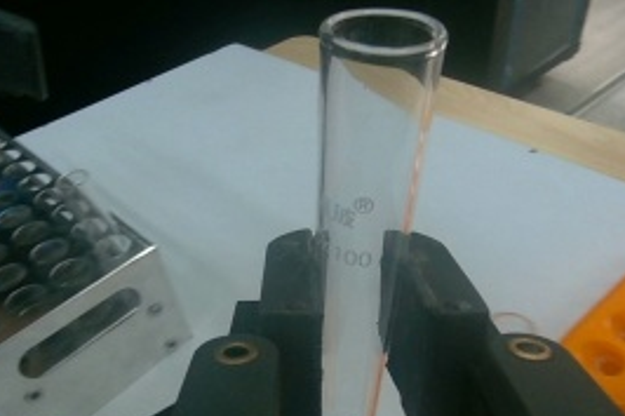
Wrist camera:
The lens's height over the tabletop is 9.2 inches.
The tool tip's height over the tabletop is 5.9 inches.
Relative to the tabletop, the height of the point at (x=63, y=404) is 0.8 inches.
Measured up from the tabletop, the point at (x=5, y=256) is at 2.9 inches.
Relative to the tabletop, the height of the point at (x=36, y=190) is 2.9 inches.
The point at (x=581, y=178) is 0.0 inches above the tabletop.
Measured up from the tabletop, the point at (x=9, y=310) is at 2.8 inches.
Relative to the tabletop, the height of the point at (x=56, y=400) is 1.0 inches.
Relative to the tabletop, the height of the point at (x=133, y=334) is 1.2 inches.
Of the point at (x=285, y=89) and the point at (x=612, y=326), the point at (x=612, y=326) is higher.
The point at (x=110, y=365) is 0.9 inches above the tabletop.
